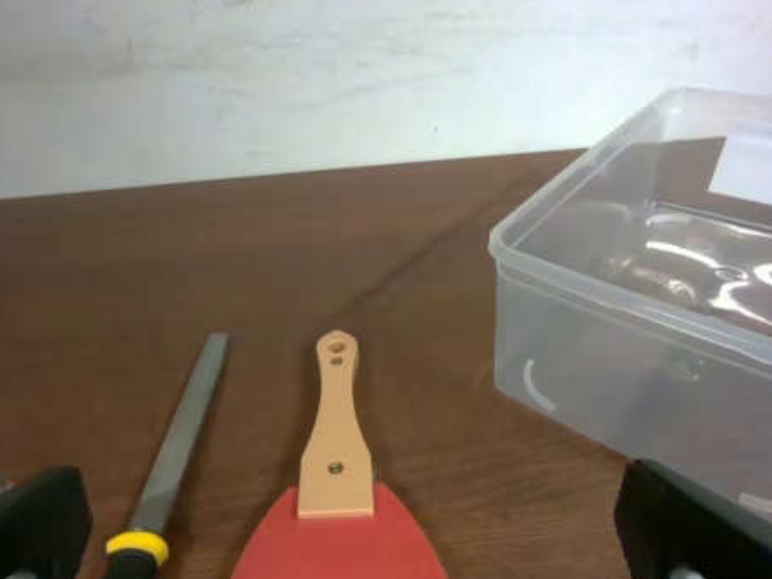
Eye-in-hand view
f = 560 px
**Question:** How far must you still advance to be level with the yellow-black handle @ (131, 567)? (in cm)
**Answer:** 8.5 cm forward.

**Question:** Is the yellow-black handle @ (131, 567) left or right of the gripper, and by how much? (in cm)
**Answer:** Best guess: 9.2 cm left.

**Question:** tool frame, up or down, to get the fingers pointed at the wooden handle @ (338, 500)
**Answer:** The gripper should go down.

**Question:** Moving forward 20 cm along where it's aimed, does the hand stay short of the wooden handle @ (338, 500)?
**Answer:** nope

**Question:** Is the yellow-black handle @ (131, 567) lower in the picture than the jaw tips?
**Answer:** Yep.

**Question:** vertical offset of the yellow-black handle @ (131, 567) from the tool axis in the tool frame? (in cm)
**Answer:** Move the gripper 12.9 cm down.

